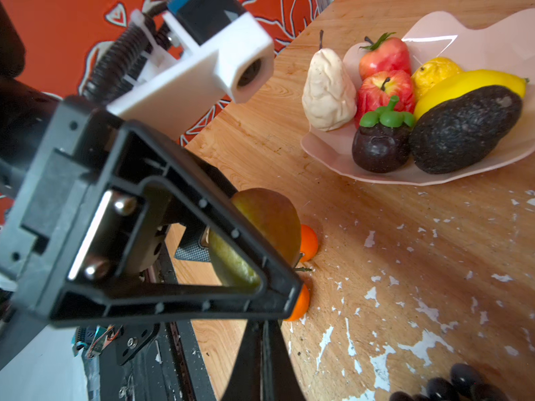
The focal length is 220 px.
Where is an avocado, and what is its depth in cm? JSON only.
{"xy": [458, 131], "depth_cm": 17.5}
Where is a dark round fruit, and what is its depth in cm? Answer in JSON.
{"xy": [444, 387], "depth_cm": 15.3}
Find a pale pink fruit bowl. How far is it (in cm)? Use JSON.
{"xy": [509, 46], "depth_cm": 24.2}
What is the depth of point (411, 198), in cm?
25.4
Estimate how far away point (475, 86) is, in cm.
20.7
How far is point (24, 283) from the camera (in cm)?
7.8
